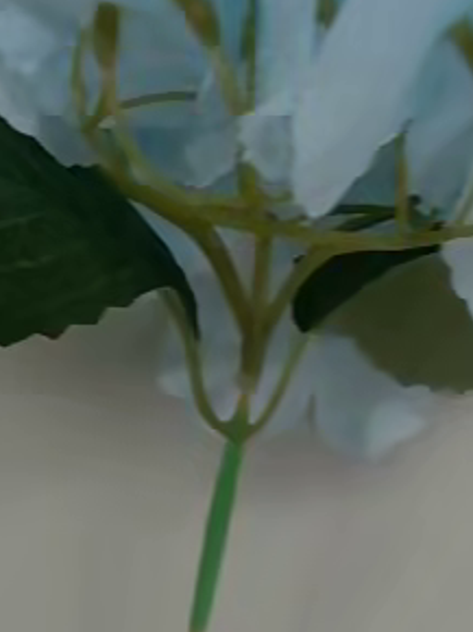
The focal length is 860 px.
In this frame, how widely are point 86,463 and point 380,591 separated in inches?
3.12

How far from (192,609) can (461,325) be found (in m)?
0.10

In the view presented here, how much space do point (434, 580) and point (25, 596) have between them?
102mm

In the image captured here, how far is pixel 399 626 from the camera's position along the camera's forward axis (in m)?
0.20

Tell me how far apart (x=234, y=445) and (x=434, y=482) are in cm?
4.9

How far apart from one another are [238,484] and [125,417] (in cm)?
3.3

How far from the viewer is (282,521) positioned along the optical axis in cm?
20.7

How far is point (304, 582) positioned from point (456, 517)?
4.1 centimetres

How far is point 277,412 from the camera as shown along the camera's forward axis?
207 mm

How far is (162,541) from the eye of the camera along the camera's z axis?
0.688 ft

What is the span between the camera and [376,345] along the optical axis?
0.670 ft

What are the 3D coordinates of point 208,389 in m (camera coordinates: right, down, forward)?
(-0.007, 0.018, 0.207)

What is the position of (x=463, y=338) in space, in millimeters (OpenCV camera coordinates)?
(54, 6, 202)

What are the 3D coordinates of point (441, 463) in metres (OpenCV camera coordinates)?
(0.050, 0.036, 0.203)

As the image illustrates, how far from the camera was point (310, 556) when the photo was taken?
0.20 meters

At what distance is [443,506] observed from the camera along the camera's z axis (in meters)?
0.20

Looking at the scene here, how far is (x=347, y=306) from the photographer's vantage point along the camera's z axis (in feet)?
0.67

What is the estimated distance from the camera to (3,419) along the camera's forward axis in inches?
8.50
